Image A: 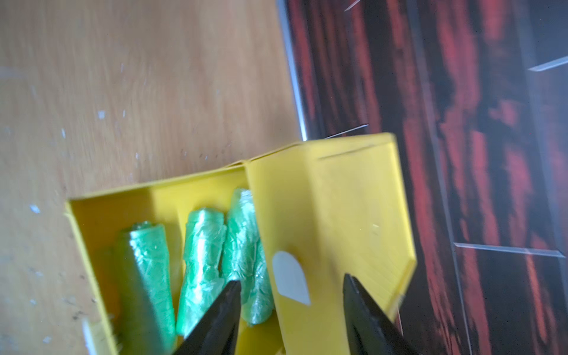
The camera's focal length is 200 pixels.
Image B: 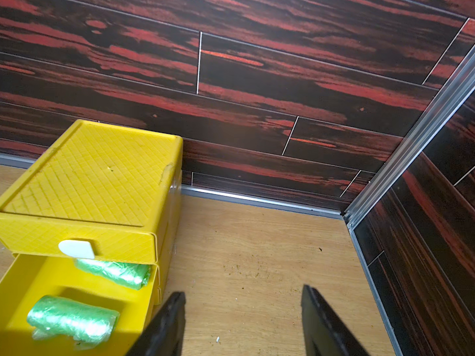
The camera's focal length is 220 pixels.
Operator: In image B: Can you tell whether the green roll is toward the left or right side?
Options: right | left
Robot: left
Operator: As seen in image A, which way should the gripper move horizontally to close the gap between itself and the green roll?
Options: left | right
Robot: left
